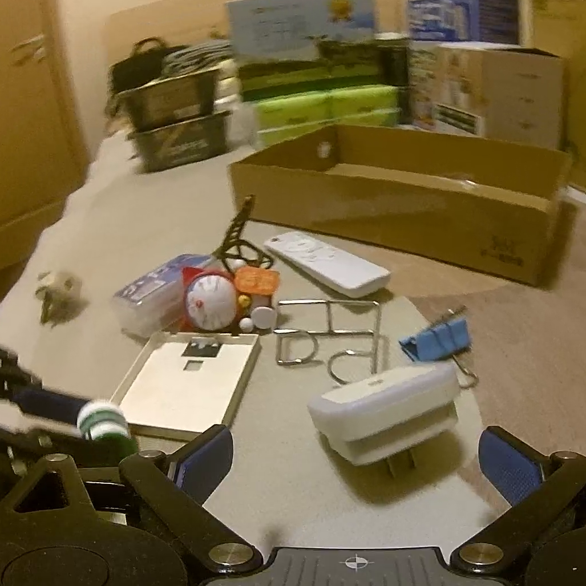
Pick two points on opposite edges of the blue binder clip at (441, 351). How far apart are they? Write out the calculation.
True size ≈ 4.1 cm
Opposite edges: (408, 357), (469, 346)
Size in the image = √((469 − 408)² + (357 − 346)²) = 62 px
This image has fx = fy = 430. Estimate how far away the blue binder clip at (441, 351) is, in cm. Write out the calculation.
Depth = focal length × true size / size in the image = 430 × 4.1 / 62 = 28.4 cm
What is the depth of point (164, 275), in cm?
30.7
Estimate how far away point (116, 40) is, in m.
1.251
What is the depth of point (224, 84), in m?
0.766
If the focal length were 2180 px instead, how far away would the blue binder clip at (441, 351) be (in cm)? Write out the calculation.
Depth = focal length × true size / size in the image = 2180 × 4.1 / 62 = 144.2 cm
